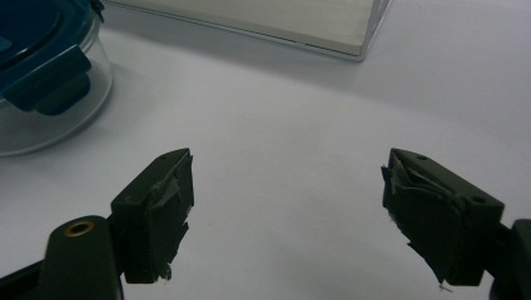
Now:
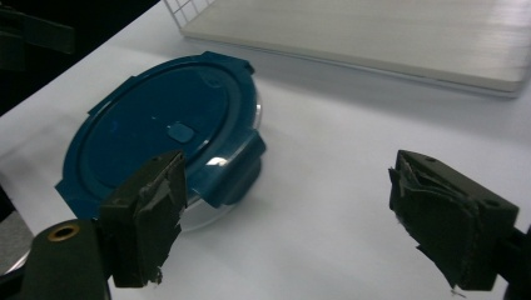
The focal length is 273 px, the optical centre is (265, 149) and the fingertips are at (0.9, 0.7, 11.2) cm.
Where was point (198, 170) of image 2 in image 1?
[8, 72]
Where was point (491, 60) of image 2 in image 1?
[344, 29]
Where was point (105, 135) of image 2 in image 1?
out of view
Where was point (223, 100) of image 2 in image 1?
[54, 20]
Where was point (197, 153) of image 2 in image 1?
[11, 60]
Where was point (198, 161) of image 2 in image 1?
[11, 67]
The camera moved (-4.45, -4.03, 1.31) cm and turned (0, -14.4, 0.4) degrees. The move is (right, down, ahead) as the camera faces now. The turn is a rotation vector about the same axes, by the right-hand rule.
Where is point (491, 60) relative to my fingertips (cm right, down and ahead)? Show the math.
Match in image 1: (344, 29)
Lens distortion: small
Corrected for the turn = (344, 29) rotated by (0, 14.4, -0.4) degrees = (425, 14)
Parallax in x = 425 - 491 = -66 px
Pixels from centre = 425 - 265 = 160 px
Depth = (focal length * move right - pixels from centre * move ahead) / parallax = (273 * (-4.45) - 160 * 1.31) / (-66) = (-1214.85 - 209.6) / (-66) = -1424.45 / (-66) = 21.6 cm
Right of the camera ~ 18.1 cm
Down from the camera ~ -7.1 cm
From the fingertips = (right, down, depth) - fingertips = (18.1, -7.1, 21.6) - (0.9, 0.7, 11.2) = (17.2, -7.8, 10.4) cm
If I closed now, would that point be between the fingertips? no
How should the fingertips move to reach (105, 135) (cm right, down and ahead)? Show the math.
Match in image 1: out of view, so can't triangulate
Depth by eye ~ 19.7 cm
Right of the camera = (x - centre x) * depth / focal length = (105 - 265) * 19.7 / 273 = -11.5 cm
Down from the camera = (y - centre y) * depth / focal length = (135 - 149) * 19.7 / 273 = -1.0 cm
From the fingertips = (right, down, depth) - fingertips = (-11.5, -1.0, 19.7) - (0.9, 0.7, 11.2) = (-12.4, -1.7, 8.5) cm
If I closed now, would that point be between the fingertips? no
